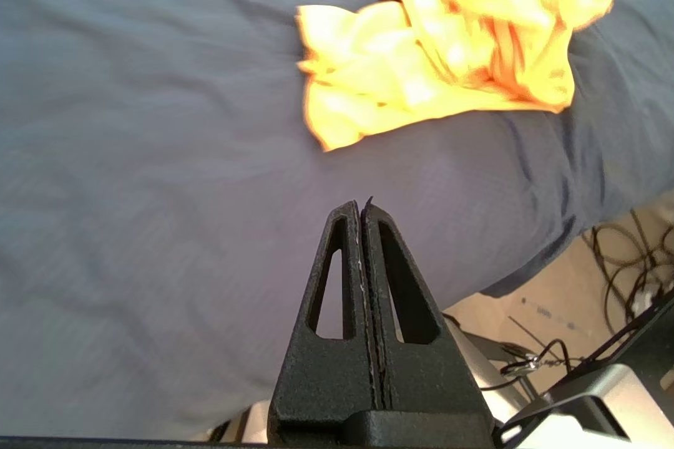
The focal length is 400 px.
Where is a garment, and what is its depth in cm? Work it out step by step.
Location: (435, 63)
Endpoints: (306, 79), (569, 63)
Apparent size = √((569 − 306)² + (79 − 63)²) = 263 px
Real size ≈ 25.5 cm
Distance from the camera = focal length × real size ÷ apparent size = 400 × 25.5 ÷ 263 = 38.8 cm
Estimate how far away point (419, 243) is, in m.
0.368
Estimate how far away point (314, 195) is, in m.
0.345
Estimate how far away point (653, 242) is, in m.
1.262
